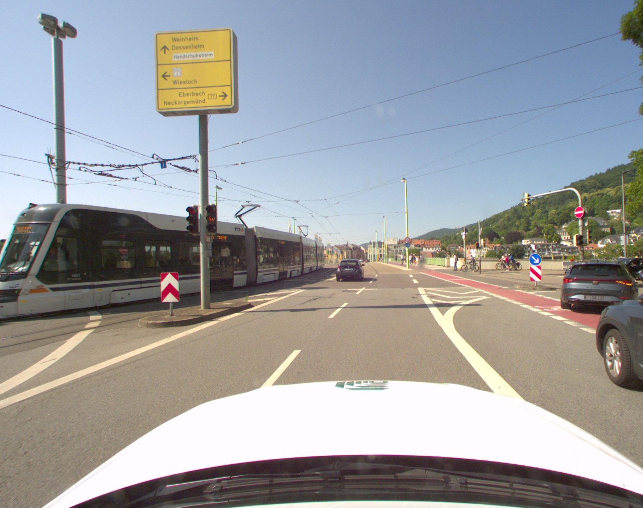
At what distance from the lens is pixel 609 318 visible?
3.50 m

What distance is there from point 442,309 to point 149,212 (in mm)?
11873

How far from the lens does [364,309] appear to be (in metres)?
9.44

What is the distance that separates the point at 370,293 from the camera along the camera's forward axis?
14025 mm

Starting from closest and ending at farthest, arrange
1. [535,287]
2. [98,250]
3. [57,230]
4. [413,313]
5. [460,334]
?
[460,334], [413,313], [57,230], [98,250], [535,287]

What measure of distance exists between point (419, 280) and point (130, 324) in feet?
54.5

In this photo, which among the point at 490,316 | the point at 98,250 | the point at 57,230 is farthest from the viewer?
the point at 98,250

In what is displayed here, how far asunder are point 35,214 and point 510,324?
1448 centimetres

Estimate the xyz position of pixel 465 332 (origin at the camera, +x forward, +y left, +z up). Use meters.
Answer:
(6.22, -2.91, -1.56)

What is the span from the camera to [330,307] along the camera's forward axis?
33.3 ft

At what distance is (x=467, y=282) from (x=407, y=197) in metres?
20.9

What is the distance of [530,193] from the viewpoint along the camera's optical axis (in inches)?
817

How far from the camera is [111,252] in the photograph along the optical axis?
12433mm

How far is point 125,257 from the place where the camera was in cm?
1295

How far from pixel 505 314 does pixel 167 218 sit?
43.9 ft

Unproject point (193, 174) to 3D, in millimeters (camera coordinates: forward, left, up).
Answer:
(9719, 3566, 2213)

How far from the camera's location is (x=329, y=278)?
80.3ft

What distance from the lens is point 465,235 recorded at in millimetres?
30928

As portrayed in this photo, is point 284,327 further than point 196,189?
No

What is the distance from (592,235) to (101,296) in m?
21.9

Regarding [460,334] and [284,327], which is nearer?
[460,334]

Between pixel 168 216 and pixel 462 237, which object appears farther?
pixel 462 237

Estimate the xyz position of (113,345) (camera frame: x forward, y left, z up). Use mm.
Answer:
(6643, 3896, -1722)
